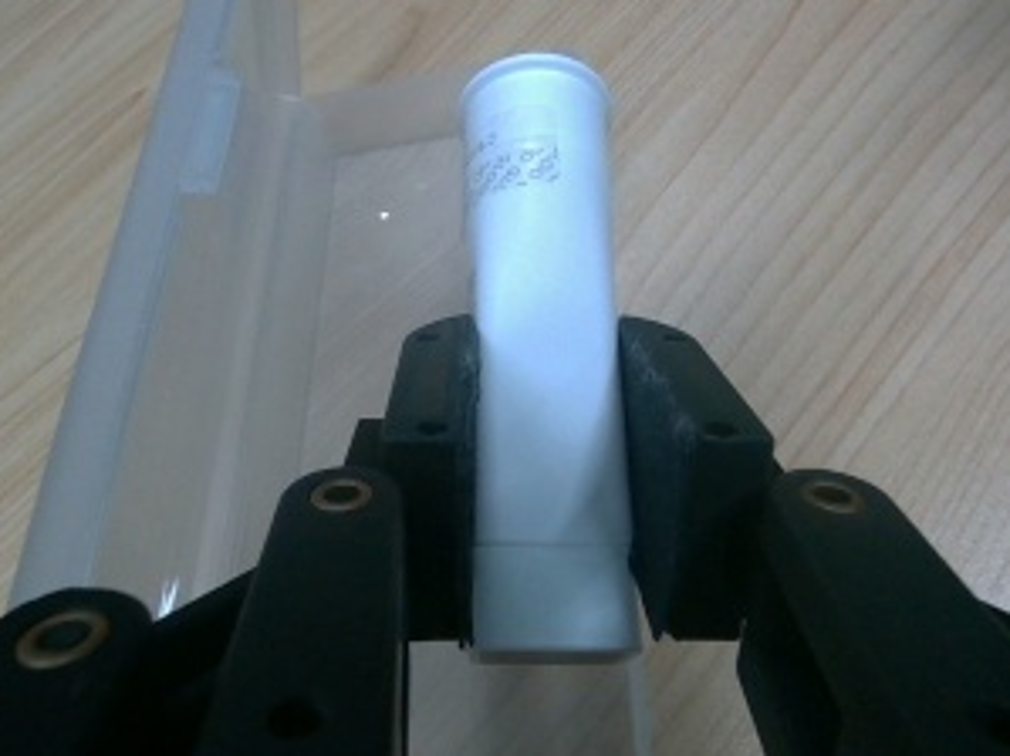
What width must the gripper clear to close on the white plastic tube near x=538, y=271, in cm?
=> 1.8 cm
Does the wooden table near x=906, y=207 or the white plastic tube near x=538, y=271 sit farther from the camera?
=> The wooden table
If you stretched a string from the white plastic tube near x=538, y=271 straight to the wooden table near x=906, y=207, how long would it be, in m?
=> 0.103 m
